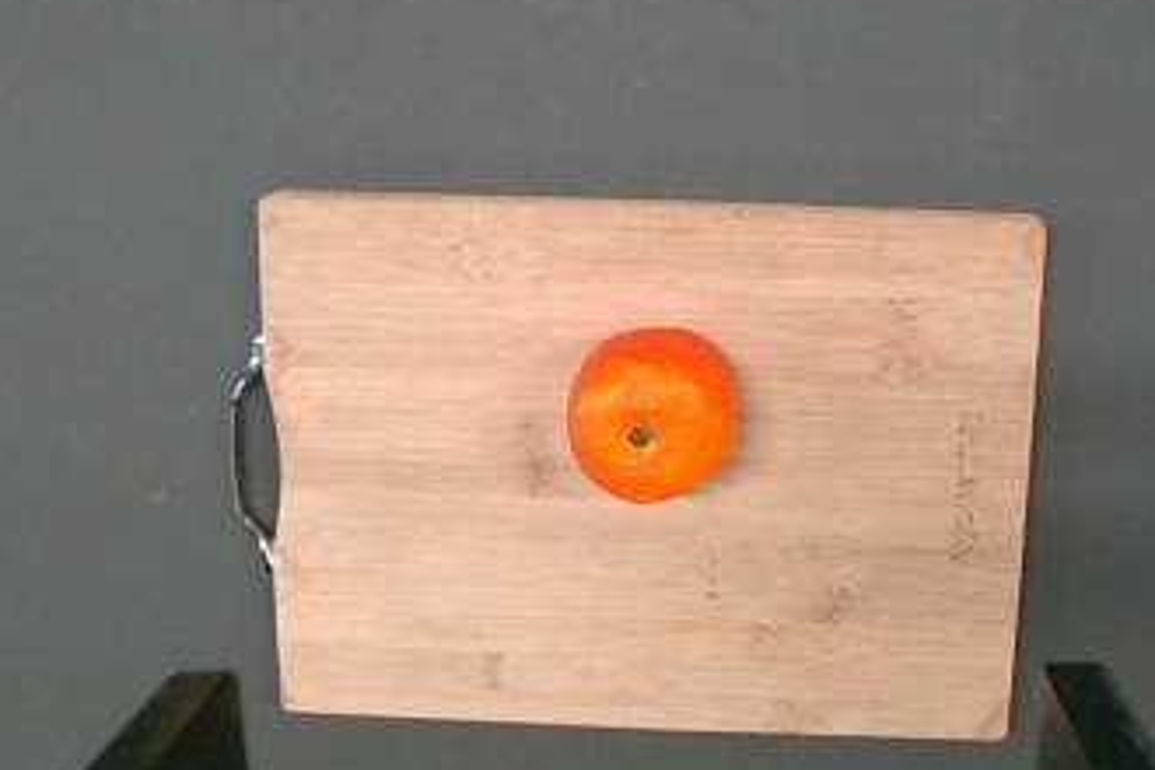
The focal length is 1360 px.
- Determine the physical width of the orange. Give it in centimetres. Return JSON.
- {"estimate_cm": 6}
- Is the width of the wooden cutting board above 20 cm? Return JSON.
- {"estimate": true}
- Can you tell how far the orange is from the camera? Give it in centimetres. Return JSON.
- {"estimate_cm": 53}
